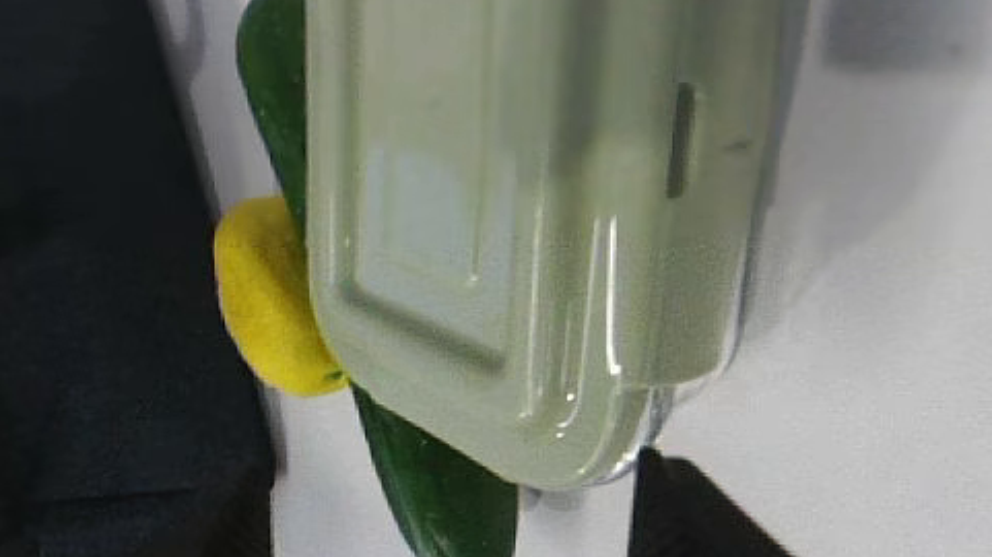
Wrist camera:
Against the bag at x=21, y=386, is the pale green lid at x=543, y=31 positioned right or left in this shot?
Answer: right
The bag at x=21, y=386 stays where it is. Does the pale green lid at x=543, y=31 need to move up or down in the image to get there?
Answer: down
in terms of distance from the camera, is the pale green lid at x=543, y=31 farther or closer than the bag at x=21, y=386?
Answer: closer
